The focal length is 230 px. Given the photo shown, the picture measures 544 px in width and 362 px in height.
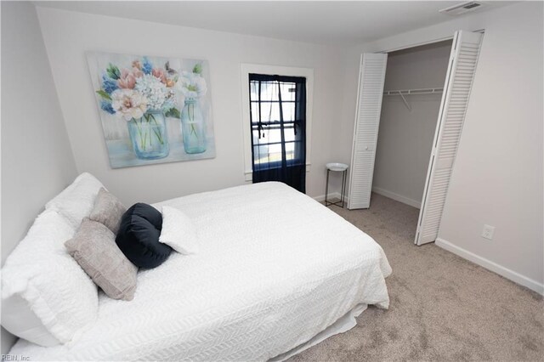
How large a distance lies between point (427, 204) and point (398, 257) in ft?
2.15

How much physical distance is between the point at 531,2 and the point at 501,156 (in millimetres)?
1158

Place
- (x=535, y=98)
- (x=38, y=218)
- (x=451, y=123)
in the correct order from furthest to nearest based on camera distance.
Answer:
(x=451, y=123) > (x=535, y=98) > (x=38, y=218)

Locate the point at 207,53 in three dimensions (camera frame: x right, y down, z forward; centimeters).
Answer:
(-69, -137, 251)

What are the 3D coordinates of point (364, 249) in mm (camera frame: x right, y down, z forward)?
(620, 460, 1569)

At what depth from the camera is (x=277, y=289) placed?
1.28m

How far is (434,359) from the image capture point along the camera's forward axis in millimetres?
1452

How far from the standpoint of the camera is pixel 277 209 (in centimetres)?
211

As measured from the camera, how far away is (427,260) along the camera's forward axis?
2.38 meters

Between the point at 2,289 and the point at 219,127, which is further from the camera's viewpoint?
the point at 219,127

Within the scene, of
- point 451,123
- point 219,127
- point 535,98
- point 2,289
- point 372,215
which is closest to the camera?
point 2,289

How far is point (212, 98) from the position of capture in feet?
8.63

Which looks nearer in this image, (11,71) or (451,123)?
(11,71)

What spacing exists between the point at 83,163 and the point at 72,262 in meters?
1.61

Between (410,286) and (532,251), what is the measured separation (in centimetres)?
103

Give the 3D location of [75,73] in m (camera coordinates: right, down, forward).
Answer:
(-1.74, -0.95, 2.07)

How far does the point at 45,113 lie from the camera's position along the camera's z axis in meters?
1.78

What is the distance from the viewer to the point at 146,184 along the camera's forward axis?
8.46ft

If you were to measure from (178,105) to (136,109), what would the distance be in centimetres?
40

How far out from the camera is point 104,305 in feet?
3.68

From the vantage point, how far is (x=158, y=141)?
2471 mm

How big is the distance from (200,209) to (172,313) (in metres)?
1.08

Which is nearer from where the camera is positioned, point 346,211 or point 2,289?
point 2,289
